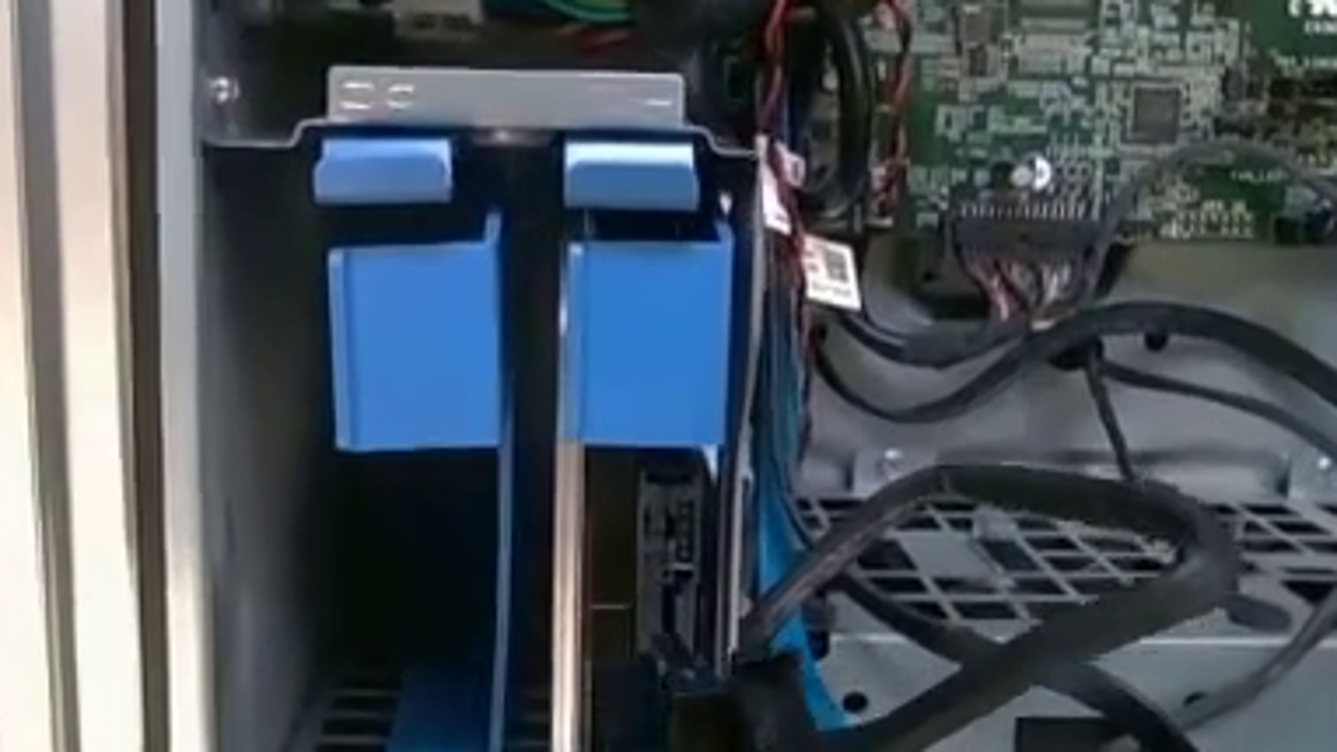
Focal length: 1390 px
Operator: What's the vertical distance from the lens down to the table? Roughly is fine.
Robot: 32 cm
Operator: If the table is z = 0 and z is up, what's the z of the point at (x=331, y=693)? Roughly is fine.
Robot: 8 cm
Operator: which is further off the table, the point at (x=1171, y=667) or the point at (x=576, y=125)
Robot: The point at (x=576, y=125)
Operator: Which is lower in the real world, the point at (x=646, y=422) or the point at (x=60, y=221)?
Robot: The point at (x=60, y=221)
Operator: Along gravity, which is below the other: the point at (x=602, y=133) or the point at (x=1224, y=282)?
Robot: The point at (x=1224, y=282)
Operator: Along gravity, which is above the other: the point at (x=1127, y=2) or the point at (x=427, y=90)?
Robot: The point at (x=427, y=90)
